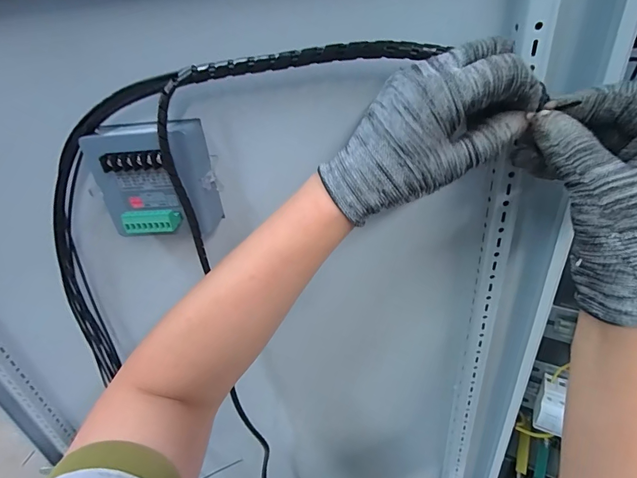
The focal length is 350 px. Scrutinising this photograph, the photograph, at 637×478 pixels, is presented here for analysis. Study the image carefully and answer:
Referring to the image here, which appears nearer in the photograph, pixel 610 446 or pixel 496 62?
pixel 496 62

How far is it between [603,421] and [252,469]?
0.527 m

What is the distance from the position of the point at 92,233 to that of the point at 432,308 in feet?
1.195

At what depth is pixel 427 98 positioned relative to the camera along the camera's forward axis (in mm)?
201

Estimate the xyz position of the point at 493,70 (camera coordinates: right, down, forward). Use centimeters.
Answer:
(9.7, -9.3, 19.5)

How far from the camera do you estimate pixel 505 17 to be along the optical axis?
0.790ft

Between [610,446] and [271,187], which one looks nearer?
[610,446]

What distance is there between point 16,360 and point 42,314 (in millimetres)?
70

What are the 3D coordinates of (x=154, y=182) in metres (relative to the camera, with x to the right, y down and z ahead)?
(-0.136, -0.046, 0.297)

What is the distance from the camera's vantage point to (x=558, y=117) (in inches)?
8.21

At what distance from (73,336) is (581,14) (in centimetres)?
66.4

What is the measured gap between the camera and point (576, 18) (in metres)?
0.246

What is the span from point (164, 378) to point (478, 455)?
472 mm

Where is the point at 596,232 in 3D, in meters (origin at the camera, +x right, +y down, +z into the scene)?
(0.153, -0.004, 0.193)

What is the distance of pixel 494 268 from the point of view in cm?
32.3

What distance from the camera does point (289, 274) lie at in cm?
25.5

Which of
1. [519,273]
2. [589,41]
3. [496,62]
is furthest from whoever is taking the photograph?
[519,273]

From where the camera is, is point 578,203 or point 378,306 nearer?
point 578,203

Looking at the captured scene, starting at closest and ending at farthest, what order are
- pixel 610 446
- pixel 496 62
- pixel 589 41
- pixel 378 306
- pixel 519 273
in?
pixel 496 62 < pixel 610 446 < pixel 589 41 < pixel 519 273 < pixel 378 306

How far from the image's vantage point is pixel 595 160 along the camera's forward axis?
0.635 feet

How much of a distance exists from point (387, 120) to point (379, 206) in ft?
0.182

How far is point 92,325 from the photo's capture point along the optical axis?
0.412 meters

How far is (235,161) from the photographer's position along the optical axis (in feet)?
1.036
